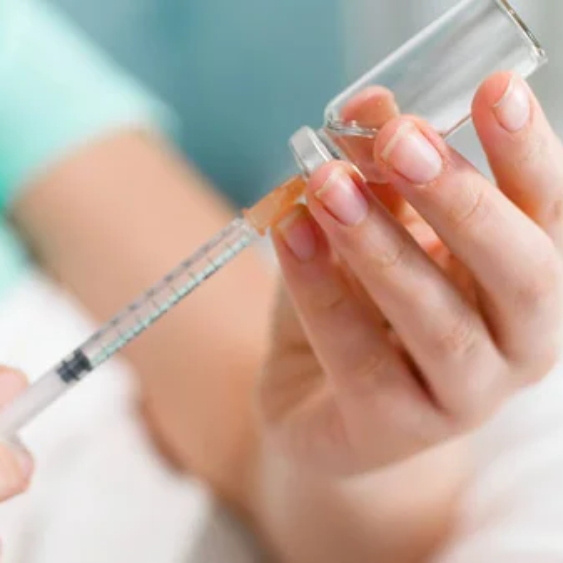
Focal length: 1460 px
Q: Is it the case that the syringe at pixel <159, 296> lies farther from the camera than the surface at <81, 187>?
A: no
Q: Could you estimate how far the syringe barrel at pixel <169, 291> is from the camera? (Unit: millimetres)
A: 353 mm
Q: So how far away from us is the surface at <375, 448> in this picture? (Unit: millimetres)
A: 346 mm
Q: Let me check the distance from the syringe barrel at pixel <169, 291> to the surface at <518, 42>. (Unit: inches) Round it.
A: 4 in
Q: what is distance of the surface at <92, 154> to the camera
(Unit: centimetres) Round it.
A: 51 cm
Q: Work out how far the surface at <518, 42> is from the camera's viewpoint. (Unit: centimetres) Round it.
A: 31 cm
